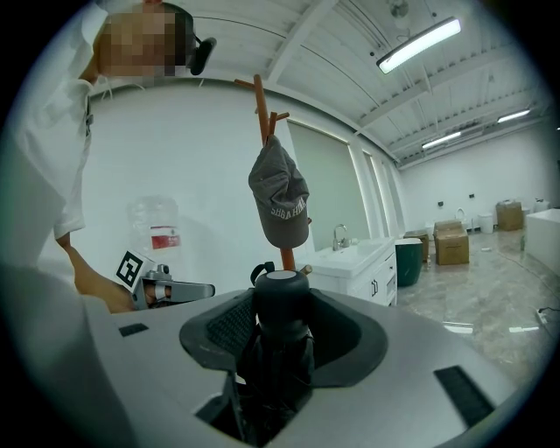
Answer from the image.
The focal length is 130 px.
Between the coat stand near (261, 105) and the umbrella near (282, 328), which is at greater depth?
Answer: The coat stand
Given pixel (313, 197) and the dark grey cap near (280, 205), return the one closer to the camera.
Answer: The dark grey cap near (280, 205)
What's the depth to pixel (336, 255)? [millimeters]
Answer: Approximately 1184mm
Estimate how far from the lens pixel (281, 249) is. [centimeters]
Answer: Approximately 33.9cm
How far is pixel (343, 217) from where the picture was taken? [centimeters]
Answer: Approximately 171.8cm
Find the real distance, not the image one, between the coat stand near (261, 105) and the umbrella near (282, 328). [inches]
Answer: Approximately 22.8in
